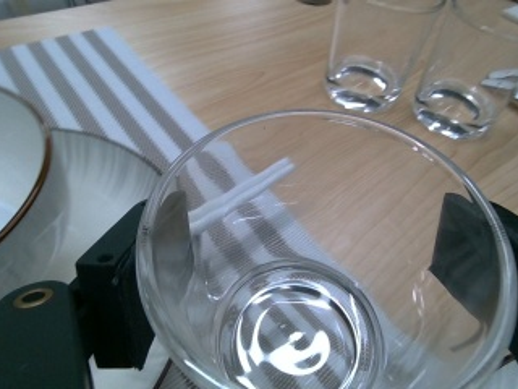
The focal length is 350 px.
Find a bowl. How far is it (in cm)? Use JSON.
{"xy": [326, 266], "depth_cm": 13.8}
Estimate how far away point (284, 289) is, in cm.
13.6
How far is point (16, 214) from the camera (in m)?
0.108
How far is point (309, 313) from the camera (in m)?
0.131
